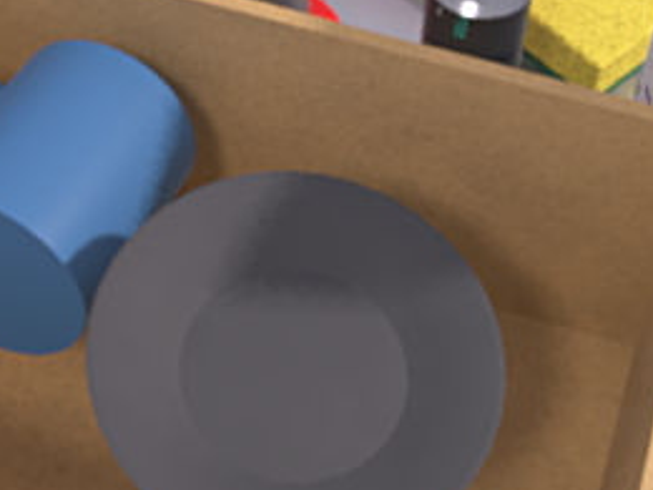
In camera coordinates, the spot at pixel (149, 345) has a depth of 19.5 inches.
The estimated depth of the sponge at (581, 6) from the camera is 30.0 inches.
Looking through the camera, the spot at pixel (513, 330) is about 26.3 inches away.
